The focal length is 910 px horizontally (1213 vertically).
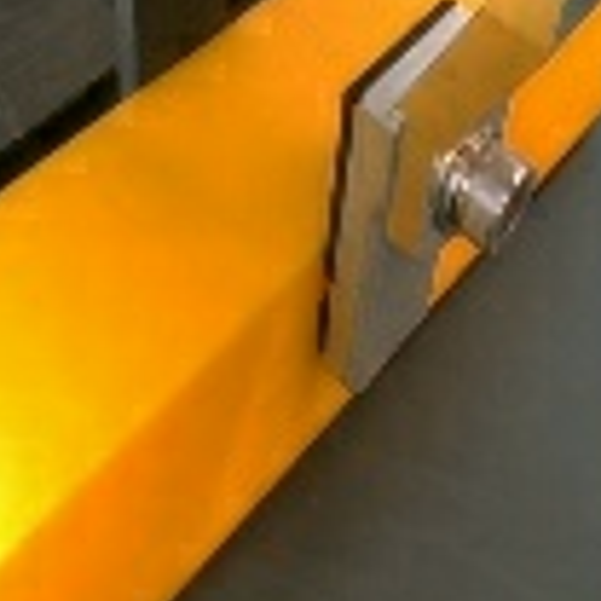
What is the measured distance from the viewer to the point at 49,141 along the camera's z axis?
0.193 meters

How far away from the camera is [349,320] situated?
12.5 centimetres

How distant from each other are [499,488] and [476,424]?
0.036 ft

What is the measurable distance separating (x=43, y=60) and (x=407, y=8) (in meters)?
0.077

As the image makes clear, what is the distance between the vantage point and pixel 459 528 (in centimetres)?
15.5

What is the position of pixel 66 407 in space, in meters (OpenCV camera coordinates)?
(-0.028, 0.010, 0.105)

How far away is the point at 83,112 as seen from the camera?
199mm

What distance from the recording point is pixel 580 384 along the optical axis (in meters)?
0.176

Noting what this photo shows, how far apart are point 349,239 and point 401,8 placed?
0.054 metres

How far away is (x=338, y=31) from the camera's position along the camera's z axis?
15.4 cm

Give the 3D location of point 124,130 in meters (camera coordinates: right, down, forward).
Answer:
(-0.026, -0.019, 0.134)

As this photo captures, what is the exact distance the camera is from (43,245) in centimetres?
11.9

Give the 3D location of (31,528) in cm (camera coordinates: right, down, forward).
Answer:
(-2.9, 1.9, 9.6)

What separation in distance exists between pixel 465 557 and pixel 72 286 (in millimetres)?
75

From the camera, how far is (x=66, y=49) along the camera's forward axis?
193mm

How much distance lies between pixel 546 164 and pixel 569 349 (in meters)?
0.032

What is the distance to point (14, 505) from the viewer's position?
0.097 metres

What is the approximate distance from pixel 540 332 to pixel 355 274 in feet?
0.245
